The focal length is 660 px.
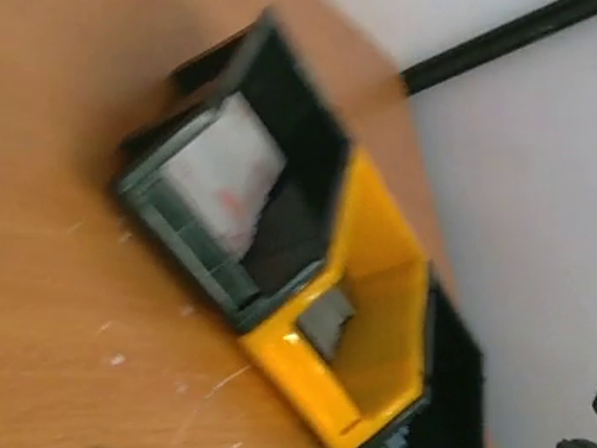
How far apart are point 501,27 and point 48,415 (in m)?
0.847

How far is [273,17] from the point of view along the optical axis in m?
0.440

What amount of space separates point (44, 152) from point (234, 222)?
0.139 metres

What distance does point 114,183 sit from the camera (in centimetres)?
33.4

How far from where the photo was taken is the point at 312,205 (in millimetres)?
446

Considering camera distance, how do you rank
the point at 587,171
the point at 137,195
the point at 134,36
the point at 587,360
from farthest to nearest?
1. the point at 587,171
2. the point at 587,360
3. the point at 134,36
4. the point at 137,195

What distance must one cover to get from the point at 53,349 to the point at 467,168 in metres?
0.751

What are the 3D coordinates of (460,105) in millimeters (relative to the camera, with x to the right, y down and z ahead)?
(230, -169, 979)

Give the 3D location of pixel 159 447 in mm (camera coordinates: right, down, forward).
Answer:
(-72, 116, 336)

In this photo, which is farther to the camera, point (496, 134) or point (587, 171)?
point (496, 134)

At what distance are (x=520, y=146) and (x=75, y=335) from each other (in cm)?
74.8

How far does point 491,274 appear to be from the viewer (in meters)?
0.897

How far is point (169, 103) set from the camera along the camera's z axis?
0.444 m

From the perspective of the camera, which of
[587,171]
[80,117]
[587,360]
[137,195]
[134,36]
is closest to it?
[137,195]

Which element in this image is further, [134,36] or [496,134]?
[496,134]

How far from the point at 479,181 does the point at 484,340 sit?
216 mm

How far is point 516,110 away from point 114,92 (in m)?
0.679

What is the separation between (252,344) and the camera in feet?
1.265

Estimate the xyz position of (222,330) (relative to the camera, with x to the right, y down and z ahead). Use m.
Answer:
(-0.048, 0.067, 0.415)

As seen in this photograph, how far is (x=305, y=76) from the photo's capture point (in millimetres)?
465

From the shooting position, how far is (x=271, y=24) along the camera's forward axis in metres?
0.435

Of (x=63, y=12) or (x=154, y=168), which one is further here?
(x=63, y=12)

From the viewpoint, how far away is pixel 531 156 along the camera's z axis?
90.8 centimetres
